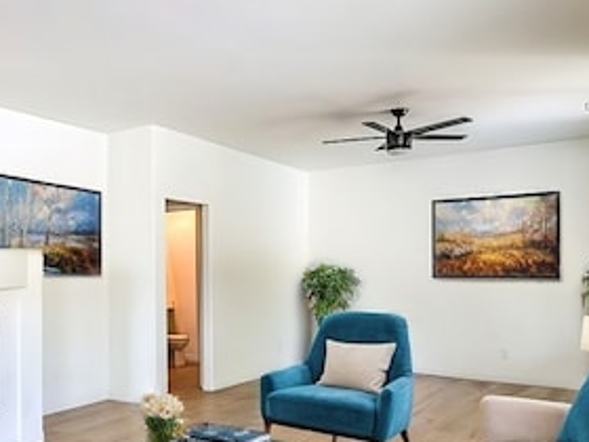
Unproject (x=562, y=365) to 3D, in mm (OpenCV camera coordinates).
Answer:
(2722, 1548, 7174)

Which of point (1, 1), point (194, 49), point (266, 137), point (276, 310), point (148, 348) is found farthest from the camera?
point (276, 310)

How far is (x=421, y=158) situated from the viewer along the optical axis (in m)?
7.88

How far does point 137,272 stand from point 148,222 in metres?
0.48

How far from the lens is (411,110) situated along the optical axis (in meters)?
5.64

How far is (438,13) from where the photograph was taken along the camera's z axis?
3.59 meters

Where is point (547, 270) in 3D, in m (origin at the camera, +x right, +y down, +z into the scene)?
(2.59, 0.56, 7.29)

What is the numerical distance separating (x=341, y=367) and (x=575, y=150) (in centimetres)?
429

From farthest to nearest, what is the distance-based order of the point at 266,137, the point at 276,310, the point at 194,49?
the point at 276,310, the point at 266,137, the point at 194,49

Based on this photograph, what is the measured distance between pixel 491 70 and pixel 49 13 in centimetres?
300

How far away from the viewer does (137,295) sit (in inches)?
216

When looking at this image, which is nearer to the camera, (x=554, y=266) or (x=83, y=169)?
(x=83, y=169)

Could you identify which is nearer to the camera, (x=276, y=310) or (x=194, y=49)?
(x=194, y=49)

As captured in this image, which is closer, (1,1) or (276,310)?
(1,1)

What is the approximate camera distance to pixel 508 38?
407 cm

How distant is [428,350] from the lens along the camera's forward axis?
25.6 ft

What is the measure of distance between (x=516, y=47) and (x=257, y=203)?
3669mm

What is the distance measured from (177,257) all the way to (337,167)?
2.48 m

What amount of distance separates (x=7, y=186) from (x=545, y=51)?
3903 millimetres

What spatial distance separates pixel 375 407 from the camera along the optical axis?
377cm

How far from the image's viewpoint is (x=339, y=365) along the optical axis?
427 centimetres

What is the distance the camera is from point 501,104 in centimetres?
559

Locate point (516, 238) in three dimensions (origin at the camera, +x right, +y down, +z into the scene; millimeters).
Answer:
(2330, 226, 7457)
